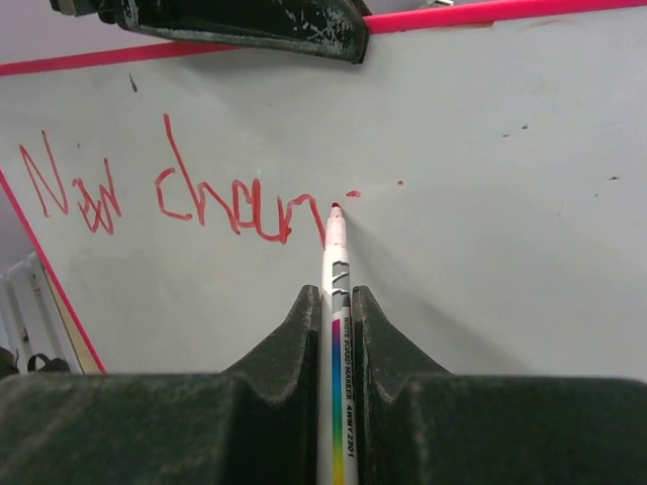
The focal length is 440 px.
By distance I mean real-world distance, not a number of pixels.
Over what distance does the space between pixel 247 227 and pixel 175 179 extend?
0.04m

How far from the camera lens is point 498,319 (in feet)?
0.60

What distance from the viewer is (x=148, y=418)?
0.122 ft

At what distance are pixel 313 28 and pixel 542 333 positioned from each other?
14.9cm

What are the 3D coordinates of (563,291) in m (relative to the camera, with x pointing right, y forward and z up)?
(0.094, 0.166, -0.019)

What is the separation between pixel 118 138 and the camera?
229mm

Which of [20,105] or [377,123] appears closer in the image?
[377,123]

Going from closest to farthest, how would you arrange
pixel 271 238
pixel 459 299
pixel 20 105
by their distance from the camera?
1. pixel 459 299
2. pixel 271 238
3. pixel 20 105

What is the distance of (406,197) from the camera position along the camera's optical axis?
17.5cm

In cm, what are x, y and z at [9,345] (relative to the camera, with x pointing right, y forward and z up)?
(-36.6, 52.2, -12.0)

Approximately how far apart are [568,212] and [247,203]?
0.14 meters

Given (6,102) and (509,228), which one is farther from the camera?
(6,102)

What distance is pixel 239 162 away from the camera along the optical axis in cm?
20.4

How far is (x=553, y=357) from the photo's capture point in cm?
18.2

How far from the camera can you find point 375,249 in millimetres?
194

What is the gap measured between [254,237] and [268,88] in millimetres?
75

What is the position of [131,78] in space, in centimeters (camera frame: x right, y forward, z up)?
(-8.8, 20.6, 7.6)

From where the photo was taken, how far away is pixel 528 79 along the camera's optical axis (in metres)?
0.14

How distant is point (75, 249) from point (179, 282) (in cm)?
8.6

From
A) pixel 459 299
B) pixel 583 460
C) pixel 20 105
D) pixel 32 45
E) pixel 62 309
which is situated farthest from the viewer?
pixel 62 309

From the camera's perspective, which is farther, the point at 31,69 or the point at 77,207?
the point at 77,207

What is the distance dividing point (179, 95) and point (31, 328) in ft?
1.53

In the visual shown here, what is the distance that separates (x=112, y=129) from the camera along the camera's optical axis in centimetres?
22.8
